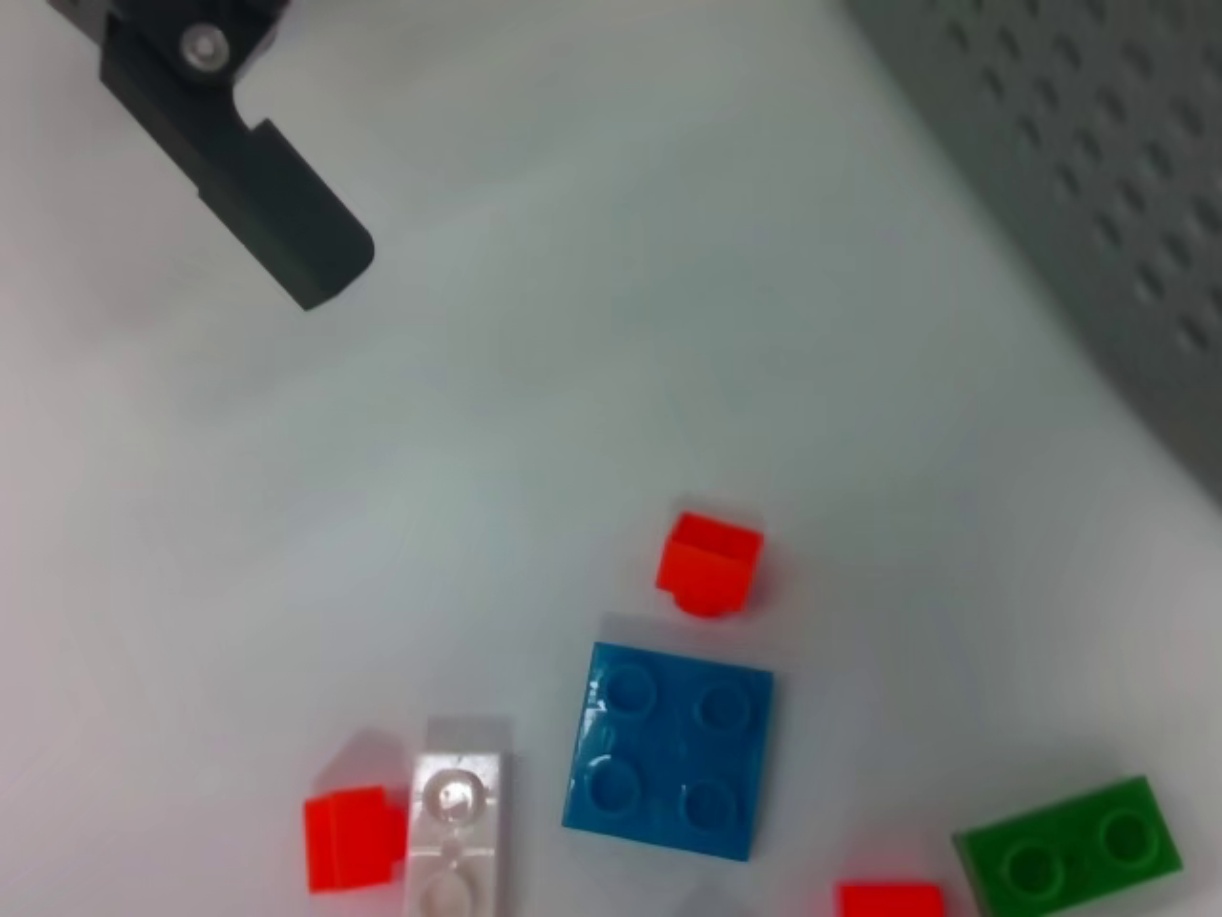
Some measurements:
Direction check: does moving the white block @ (455, 788) to the red block @ (711, 554) mean going left or right in the image?
=> right
Ignoring left and right, is the white block @ (455, 788) up or down from the red block @ (711, 554) in the picture?
=> down
Is the red block @ (711, 554) less than 0.037 metres in width? Write 1 for yes and 0 for no.
=> 1
